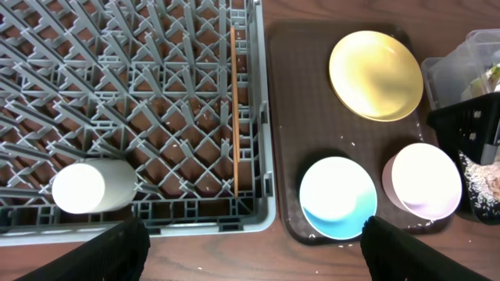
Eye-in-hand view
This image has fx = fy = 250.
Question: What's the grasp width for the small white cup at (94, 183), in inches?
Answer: Approximately 2 in.

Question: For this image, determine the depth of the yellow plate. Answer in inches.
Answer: Approximately 19 in.

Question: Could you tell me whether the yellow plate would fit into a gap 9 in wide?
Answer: Yes.

